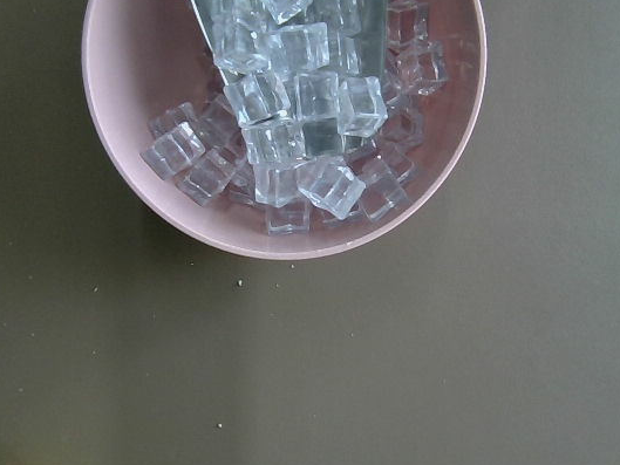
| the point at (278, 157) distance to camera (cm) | 28.7 |
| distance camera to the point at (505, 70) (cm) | 35.9 |
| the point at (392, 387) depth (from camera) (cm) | 36.8 |
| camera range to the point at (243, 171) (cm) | 31.5 |
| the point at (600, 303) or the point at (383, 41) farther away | point at (600, 303) |
